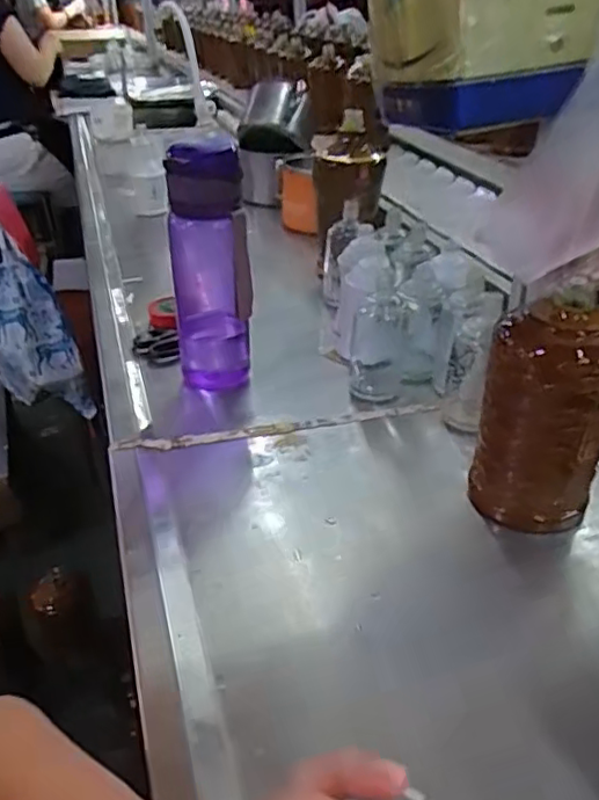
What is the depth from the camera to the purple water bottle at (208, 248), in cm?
67.0
